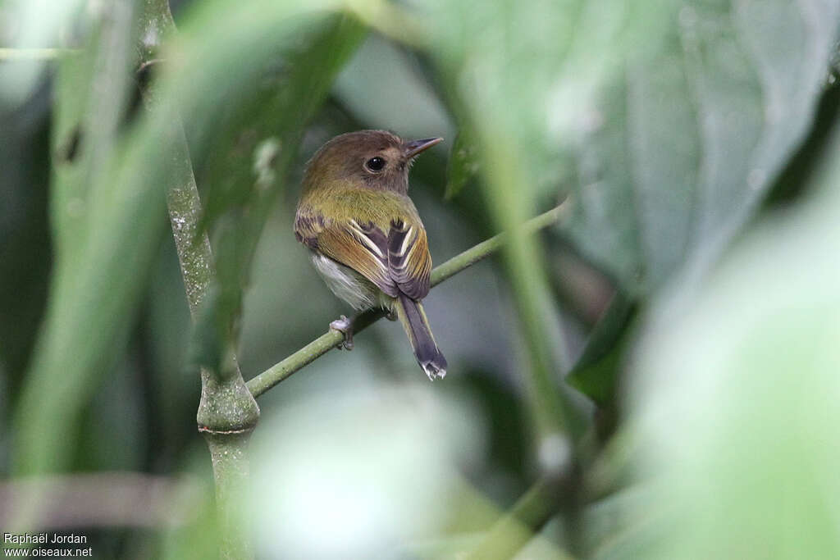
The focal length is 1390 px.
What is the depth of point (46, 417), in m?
0.177
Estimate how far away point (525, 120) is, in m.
0.162
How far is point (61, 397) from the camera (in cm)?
17.6
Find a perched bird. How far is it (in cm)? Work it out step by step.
Pixel: (371, 233)
Opposite edges: (340, 135), (432, 380)
Size in the image = √((432 - 340)² + (380 - 135)²) = 262 px
Real size ≈ 7.1 cm
Distance from the camera = focal length · real size / size in the image = 1390 · 7.1 / 262 = 37.7 cm
